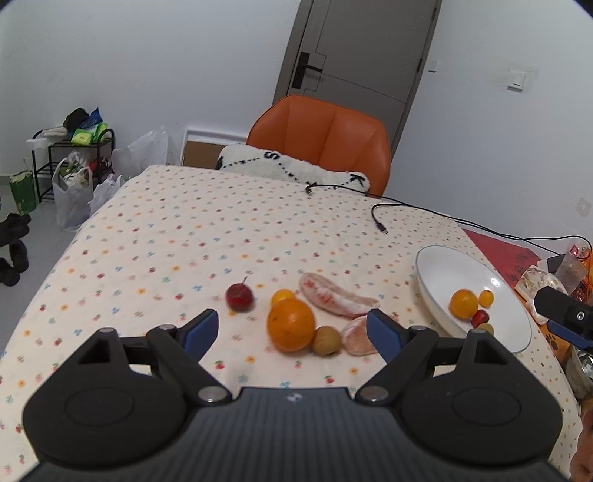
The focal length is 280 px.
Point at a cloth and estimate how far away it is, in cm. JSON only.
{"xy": [185, 230], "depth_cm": 32.2}
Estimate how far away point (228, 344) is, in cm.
21.2
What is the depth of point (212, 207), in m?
0.38
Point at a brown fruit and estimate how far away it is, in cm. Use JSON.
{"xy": [326, 340], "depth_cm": 21.7}
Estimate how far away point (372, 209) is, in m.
0.51
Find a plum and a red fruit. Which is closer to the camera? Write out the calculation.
Plum: at (239, 296), depth ≈ 23.7 cm
Red fruit: at (480, 317), depth ≈ 27.7 cm
Compare the depths: 23.7 < 27.7
Closer to the camera: plum
